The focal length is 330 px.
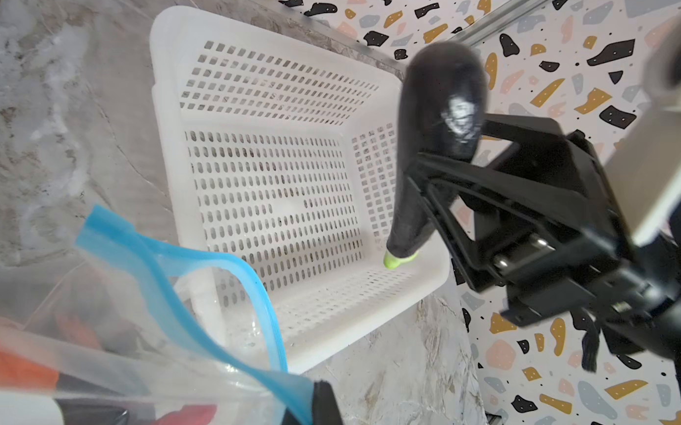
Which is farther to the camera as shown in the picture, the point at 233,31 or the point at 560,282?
the point at 233,31

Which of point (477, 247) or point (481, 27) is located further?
point (481, 27)

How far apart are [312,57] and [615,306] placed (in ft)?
0.981

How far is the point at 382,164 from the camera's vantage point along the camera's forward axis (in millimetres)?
485

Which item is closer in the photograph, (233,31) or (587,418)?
(233,31)

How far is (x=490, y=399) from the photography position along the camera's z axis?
0.741 meters

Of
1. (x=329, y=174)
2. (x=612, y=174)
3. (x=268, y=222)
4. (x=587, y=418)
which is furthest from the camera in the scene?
(x=587, y=418)

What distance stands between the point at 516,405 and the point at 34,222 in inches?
33.16

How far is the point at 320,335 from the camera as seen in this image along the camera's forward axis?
0.303 metres

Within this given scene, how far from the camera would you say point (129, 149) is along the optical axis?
28.0 centimetres

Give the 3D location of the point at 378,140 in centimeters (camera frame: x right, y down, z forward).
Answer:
(5.1, -9.6, 48.3)

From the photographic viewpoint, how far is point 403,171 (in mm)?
182

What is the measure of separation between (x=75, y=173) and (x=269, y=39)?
0.192 metres

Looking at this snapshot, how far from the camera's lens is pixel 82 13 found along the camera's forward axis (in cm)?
27.4

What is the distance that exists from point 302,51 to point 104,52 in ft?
0.591

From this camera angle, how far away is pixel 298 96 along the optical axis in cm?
37.8

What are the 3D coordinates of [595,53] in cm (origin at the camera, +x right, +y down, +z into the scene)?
(43.0, -25.4, 61.7)

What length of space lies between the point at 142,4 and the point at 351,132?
0.960 ft

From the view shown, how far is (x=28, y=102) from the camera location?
23.2cm

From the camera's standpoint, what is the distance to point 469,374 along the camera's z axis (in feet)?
2.176

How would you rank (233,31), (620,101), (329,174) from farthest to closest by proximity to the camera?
(620,101) → (329,174) → (233,31)

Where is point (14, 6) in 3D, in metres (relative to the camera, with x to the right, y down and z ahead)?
(-0.256, -0.151, 0.237)

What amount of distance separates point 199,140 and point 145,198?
0.079 meters
